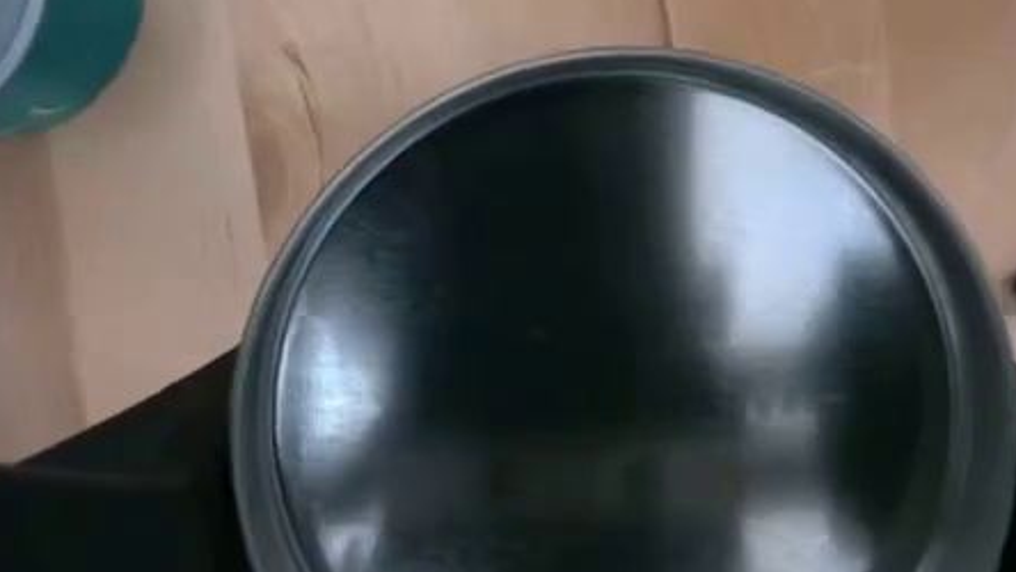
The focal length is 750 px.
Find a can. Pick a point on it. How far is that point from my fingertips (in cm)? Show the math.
Where the fingertips would meet: at (594, 309), depth ≈ 10.9 cm
Can: at (618, 337), depth ≈ 6.4 cm
Forward = object depth - fingertip depth = 6.4 - 10.9 = -4.5 cm
Right of the fingertips ≈ -0.2 cm
Down from the fingertips ≈ -0.5 cm
Distance = sqrt(forward^2 + right^2 + down^2) = sqrt((-4.5)^2 + (-0.2)^2 + (-0.5)^2) = 4.5 cm
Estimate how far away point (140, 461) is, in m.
0.058
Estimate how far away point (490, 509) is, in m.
0.063
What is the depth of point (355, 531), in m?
0.062
